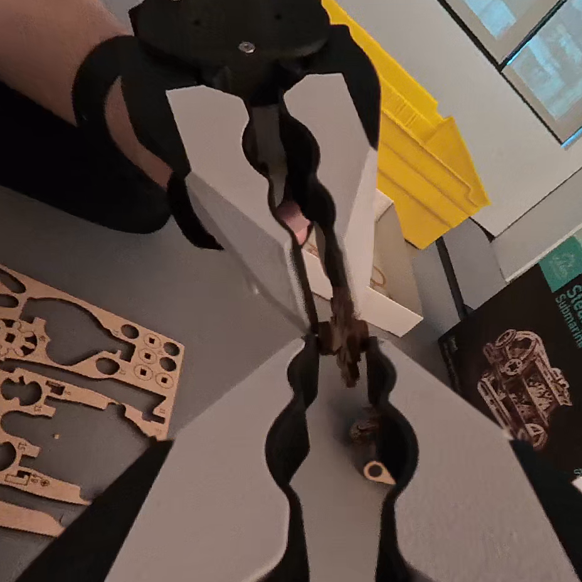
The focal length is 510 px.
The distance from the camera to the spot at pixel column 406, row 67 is 116.3 in.
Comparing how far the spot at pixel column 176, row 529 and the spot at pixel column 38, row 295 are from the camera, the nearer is the spot at pixel column 176, row 529.
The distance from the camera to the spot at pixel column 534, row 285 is 18.1 in.
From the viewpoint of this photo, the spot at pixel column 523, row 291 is 18.4 in away.
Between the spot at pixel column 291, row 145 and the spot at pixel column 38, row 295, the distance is 6.5 in.
